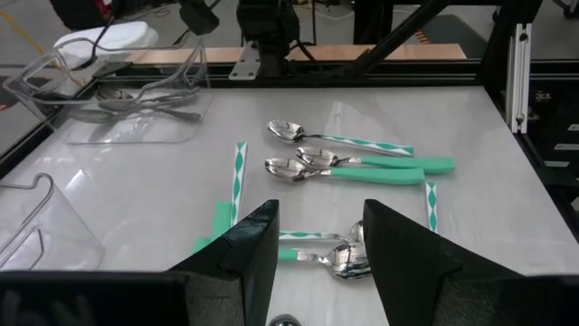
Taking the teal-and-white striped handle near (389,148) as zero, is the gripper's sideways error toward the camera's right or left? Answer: Left.
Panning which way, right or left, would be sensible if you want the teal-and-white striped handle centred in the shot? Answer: Right.
